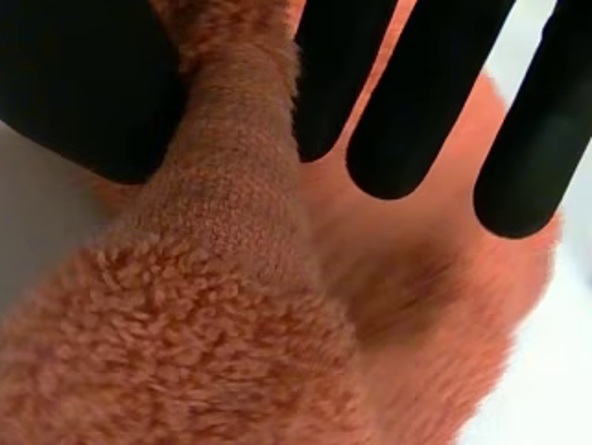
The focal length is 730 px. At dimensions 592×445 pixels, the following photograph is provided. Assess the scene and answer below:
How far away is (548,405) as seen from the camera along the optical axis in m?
0.195

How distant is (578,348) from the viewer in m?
0.224

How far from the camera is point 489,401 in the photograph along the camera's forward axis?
18.0cm

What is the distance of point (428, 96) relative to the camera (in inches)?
5.19

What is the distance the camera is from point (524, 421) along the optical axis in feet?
0.604

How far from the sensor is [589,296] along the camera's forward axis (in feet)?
0.827
